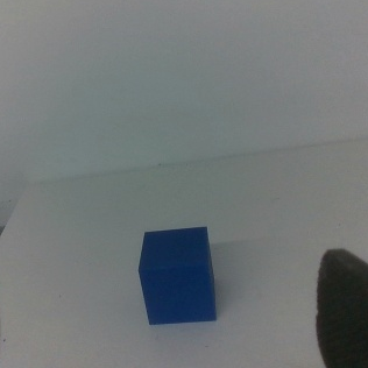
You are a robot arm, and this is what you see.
Does the small matte blue cube at column 178, row 275 measure less than 120 millimeters from side to side? (yes/no)
Answer: yes
